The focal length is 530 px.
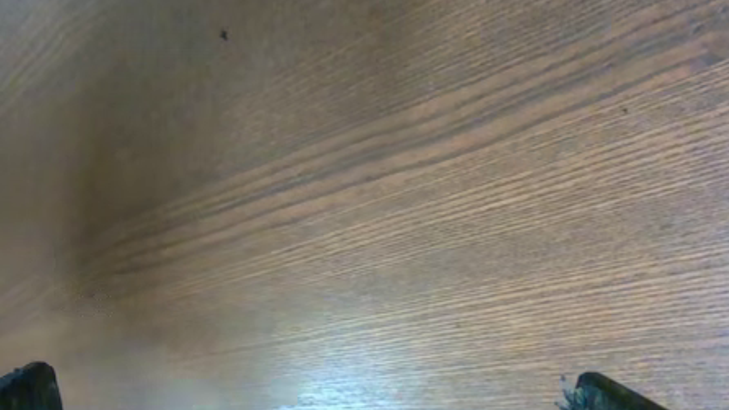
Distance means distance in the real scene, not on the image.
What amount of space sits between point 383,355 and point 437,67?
6.02 inches

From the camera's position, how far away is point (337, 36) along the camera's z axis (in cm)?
26.6

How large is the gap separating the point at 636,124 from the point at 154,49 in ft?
0.887

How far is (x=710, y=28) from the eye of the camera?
20.0 centimetres

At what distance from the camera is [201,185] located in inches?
12.89

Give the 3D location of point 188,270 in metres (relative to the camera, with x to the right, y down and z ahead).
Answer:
(-0.118, 0.044, 0.348)

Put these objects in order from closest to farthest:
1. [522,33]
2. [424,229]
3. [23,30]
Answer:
[522,33], [424,229], [23,30]

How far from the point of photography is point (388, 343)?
28.8cm

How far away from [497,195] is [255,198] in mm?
140

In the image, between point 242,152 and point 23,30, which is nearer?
point 242,152

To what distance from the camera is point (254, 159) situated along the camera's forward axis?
0.305 m

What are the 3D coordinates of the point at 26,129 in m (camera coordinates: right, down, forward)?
(-0.273, -0.061, 0.405)

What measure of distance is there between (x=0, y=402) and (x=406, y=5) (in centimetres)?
22.4

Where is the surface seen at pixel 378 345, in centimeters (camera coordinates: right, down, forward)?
(0.7, 7.6, 29.0)

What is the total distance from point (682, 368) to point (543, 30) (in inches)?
5.86

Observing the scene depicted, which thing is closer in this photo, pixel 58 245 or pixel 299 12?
pixel 299 12

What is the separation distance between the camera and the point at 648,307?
227mm

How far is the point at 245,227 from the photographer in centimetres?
31.7

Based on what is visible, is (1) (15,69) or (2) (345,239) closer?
(2) (345,239)

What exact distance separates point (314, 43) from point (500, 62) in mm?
95

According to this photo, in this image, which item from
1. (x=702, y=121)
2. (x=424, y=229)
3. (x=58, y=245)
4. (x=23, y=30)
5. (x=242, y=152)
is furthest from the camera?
(x=58, y=245)

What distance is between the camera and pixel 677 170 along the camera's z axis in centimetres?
21.3

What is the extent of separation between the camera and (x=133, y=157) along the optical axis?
35.2 cm
